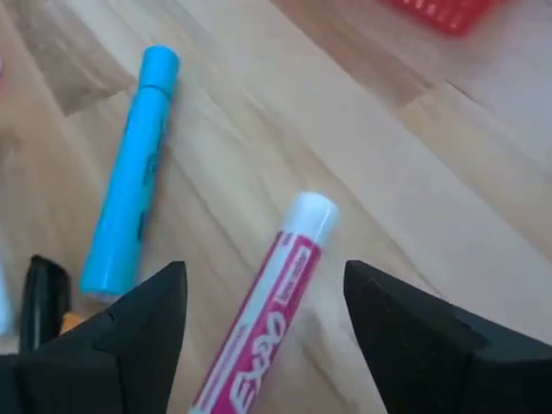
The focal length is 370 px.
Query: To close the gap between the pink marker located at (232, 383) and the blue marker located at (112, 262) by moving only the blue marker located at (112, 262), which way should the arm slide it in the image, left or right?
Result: right
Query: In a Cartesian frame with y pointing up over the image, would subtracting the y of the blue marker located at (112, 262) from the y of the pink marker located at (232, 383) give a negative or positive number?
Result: negative
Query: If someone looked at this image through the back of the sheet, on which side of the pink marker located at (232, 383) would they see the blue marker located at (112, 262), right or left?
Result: right
